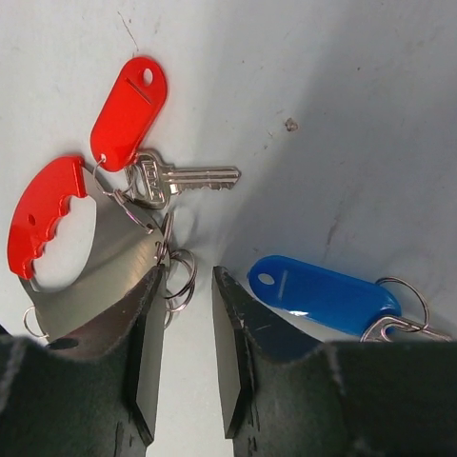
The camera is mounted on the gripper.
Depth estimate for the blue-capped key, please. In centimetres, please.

11.9 cm

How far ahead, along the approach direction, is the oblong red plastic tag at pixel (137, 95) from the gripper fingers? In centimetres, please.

4.5 cm

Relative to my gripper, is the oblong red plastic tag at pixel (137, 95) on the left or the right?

left

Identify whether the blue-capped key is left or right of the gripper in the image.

right

